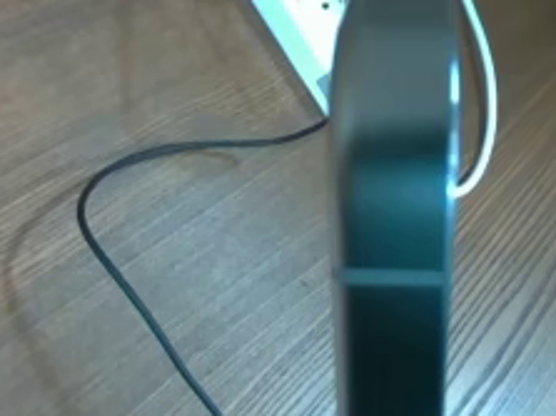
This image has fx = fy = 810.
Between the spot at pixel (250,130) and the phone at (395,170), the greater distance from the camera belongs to the spot at pixel (250,130).
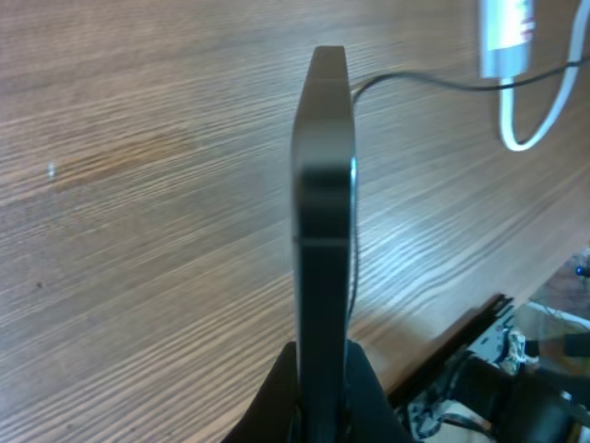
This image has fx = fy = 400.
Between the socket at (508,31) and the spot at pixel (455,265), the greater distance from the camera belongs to the spot at pixel (455,265).
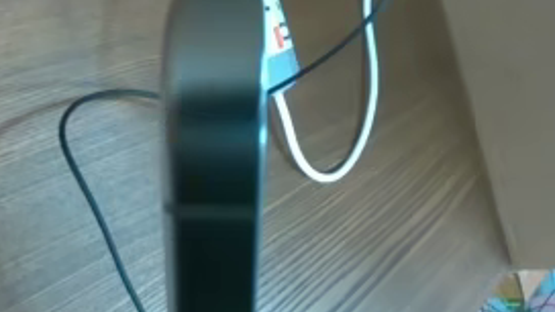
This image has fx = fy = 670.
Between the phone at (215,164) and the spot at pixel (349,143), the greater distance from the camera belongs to the spot at pixel (349,143).
